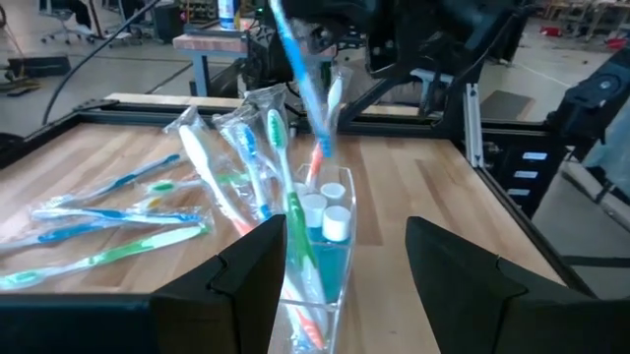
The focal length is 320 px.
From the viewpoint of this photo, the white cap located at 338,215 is 0.26 m away.
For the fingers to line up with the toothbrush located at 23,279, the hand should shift 0.29 m to the left.
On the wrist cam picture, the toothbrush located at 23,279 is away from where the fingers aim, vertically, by 0.14 m down.
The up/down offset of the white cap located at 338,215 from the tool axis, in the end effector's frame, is 0.06 m down.
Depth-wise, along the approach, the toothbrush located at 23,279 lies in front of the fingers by 0.15 m.
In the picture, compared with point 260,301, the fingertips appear higher.
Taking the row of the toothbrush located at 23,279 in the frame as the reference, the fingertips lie above it.
